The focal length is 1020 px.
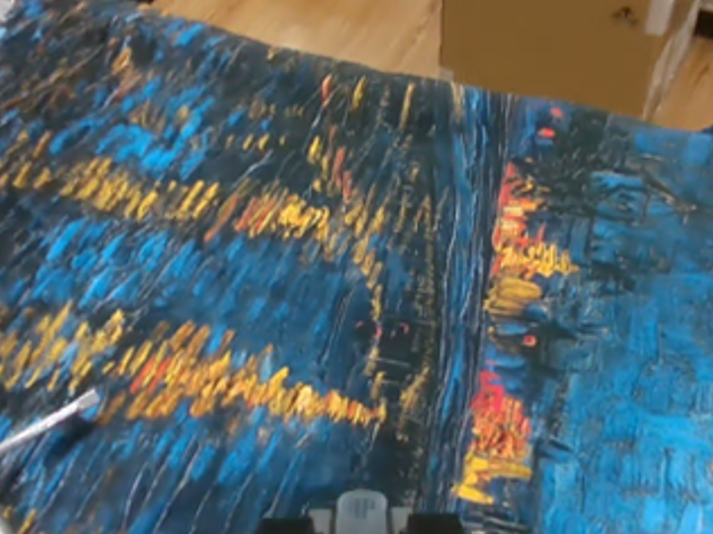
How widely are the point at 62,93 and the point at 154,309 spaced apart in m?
0.234

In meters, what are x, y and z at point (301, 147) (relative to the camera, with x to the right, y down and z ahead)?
(-0.040, -0.087, 0.737)

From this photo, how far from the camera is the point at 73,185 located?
719 millimetres

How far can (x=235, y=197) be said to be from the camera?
2.321ft

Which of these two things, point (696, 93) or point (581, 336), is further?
point (696, 93)

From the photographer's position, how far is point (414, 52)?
2.260m

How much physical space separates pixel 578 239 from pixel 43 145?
38.9 cm

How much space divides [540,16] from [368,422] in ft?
4.524

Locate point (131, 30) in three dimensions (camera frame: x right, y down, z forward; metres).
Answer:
(-0.183, -0.193, 0.833)

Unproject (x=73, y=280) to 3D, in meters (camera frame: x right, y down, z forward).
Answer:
(-0.183, 0.009, 0.663)

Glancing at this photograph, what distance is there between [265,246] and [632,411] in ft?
0.843

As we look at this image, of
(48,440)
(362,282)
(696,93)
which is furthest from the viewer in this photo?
(696,93)

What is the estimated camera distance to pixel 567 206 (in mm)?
692

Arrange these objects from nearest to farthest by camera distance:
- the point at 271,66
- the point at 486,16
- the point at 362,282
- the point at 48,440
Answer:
the point at 48,440 < the point at 362,282 < the point at 271,66 < the point at 486,16

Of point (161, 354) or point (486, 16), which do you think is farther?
point (486, 16)

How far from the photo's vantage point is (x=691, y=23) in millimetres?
2069

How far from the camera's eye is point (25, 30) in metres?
0.838

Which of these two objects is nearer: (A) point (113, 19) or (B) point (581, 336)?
(B) point (581, 336)

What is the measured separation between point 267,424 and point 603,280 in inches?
9.16

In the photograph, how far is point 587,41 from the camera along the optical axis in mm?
1805

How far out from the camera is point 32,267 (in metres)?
0.672

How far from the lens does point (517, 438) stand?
1.889 feet

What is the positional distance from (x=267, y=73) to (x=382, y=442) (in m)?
0.342
